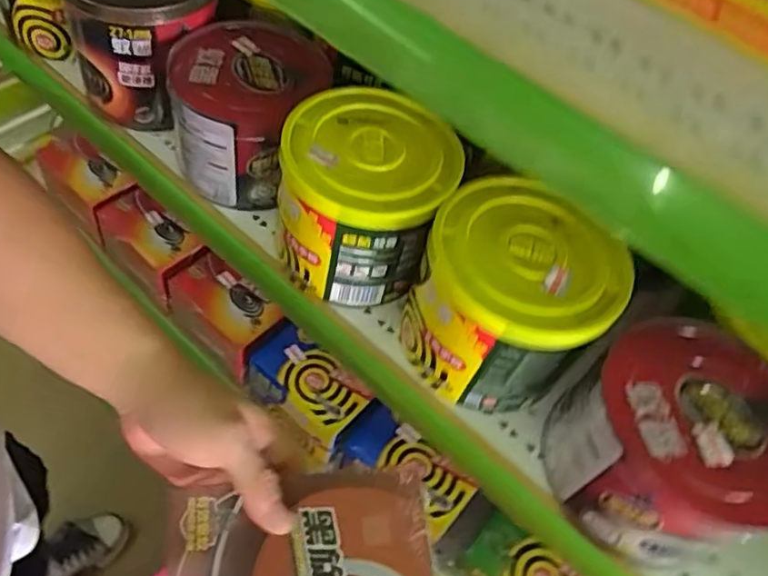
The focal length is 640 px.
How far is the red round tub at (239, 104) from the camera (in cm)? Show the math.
Opposite edges: (249, 20), (249, 210)
True size ≈ 16.9 cm
Size in pixels = 210 − 20 = 190 px
Depth = focal length × true size ÷ size in pixels = 640 × 16.9 ÷ 190 = 56.9 cm
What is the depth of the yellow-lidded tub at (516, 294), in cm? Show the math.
Opposite edges: (581, 211), (437, 394)
True size ≈ 17.1 cm
Size in pixels = √((581 − 437)² + (394 − 211)²) = 233 px
Depth = focal length × true size ÷ size in pixels = 640 × 17.1 ÷ 233 = 47.0 cm
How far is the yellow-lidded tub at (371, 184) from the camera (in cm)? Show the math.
Opposite edges: (367, 87), (367, 307)
True size ≈ 17.7 cm
Size in pixels = 307 − 87 = 220 px
Depth = focal length × true size ÷ size in pixels = 640 × 17.7 ÷ 220 = 51.5 cm
